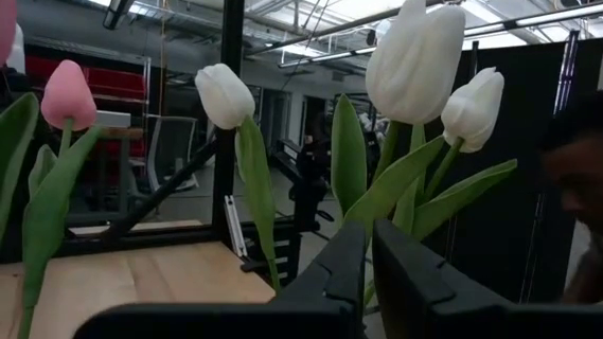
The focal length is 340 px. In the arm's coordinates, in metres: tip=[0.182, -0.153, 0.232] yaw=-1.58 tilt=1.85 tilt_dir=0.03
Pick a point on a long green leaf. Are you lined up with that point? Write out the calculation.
Long green leaf: pixel (439, 210)
Where the gripper would land if it went straight down: below the picture
Gap right in the picture ≈ 0.045 m
Gap up in the picture ≈ 0.085 m
Picture right, in the arm's axes = (cos(yaw), sin(yaw)) = (cos(-1.58), sin(-1.58)) = (-0.009, -1.000)
Picture up, in the arm's axes = (-sin(yaw), cos(yaw)) = (1.000, -0.009)
Move = gap right · picture right + gap up · picture up = 0.045 · (-0.009, -1.000) + 0.085 · (1.000, -0.009) = (0.085, -0.046) m
Goal = tip + move = (0.182, -0.153) + (0.085, -0.046) = (0.267, -0.199) m
Length of the move = √(0.085² + (-0.046)²) = 0.097 m
Lined up (within 0.02 m)? 0.097 ≥ 0.02, so no
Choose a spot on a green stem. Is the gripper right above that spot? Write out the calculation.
Green stem: pixel (453, 152)
Where the gripper would land if it went straight down: below the picture
Gap right in the picture ≈ 0.050 m
Gap up in the picture ≈ 0.089 m
Picture right, in the arm's axes = (cos(yaw), sin(yaw)) = (cos(-1.58), sin(-1.58)) = (-0.009, -1.000)
Picture up, in the arm's axes = (-sin(yaw), cos(yaw)) = (1.000, -0.009)
Move = gap right · picture right + gap up · picture up = 0.050 · (-0.009, -1.000) + 0.089 · (1.000, -0.009) = (0.089, -0.051) m
Goal = tip + move = (0.182, -0.153) + (0.089, -0.051) = (0.271, -0.204) m
Length of the move = √(0.089² + (-0.051)²) = 0.103 m
Lined up (within 0.02 m)? 0.103 ≥ 0.02, so no
